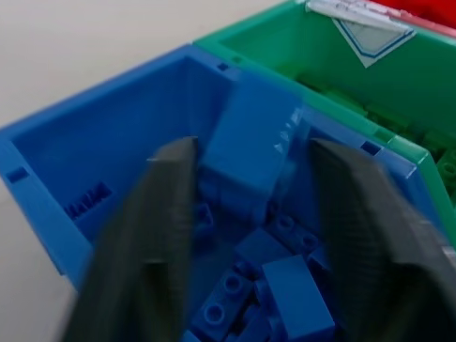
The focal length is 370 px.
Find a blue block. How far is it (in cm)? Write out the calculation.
Location: (299, 318)
Edge pixels: (268, 314), (321, 296)
Size in the image = √((321 − 268)² + (314 − 296)²) = 56 px
True size ≈ 2.3 cm
Depth = focal length × true size / size in the image = 370 × 2.3 / 56 = 15.2 cm
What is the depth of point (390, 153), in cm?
14.8
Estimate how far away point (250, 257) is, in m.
0.174
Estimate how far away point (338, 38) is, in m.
0.274
